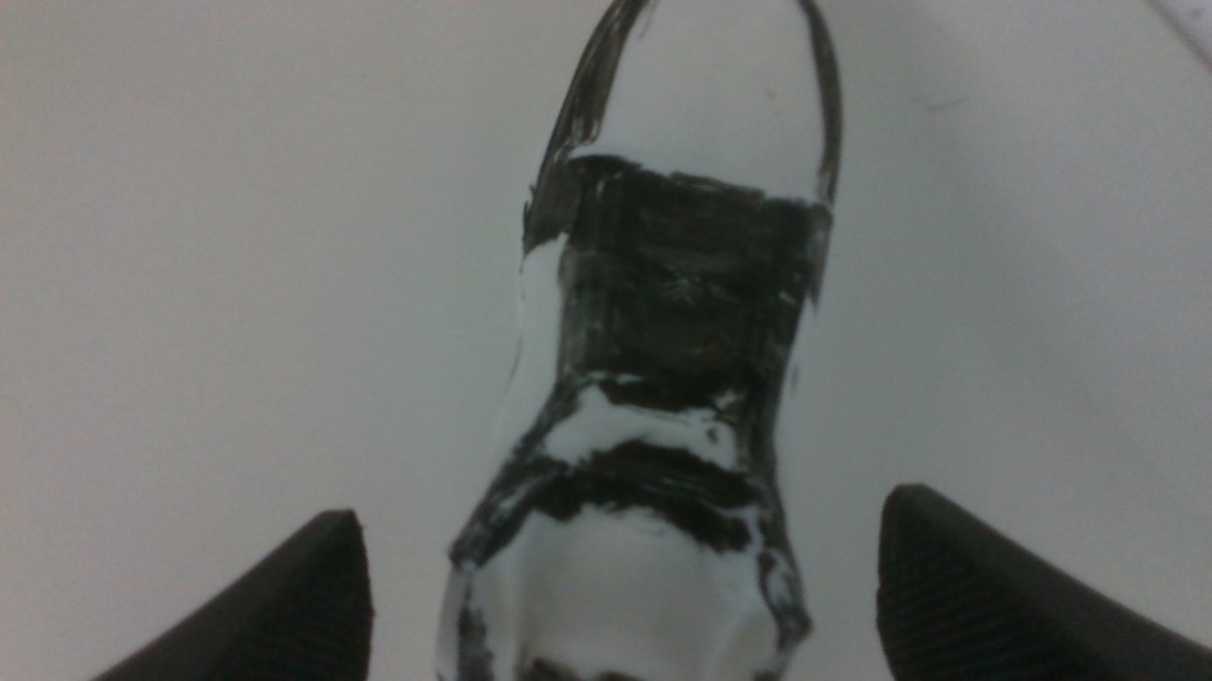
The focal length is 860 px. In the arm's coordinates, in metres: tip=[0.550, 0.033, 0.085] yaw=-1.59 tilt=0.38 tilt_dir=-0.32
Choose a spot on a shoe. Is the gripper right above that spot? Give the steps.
Shoe: at (663, 360)
Spot straight below the gripper: (634, 563)
Gap right in the picture ≈ 0.006 m
Gap up in the picture ≈ 0.027 m
Picture right, in the arm's axes = (cos(yaw), sin(yaw)) = (cos(-1.59), sin(-1.59)) = (-0.019, -1.000)
Picture up, in the arm's axes = (-sin(yaw), cos(yaw)) = (1.000, -0.019)
Move = gap right · picture right + gap up · picture up = 0.006 · (-0.019, -1.000) + 0.027 · (1.000, -0.019) = (0.027, -0.007) m
Target = tip + move = (0.550, 0.033) + (0.027, -0.007) = (0.577, 0.026) m
Distance to move = √(0.027² + (-0.007)²) = 0.028 m
Lined up (within 0.02 m)? 0.028 ≥ 0.02, so no
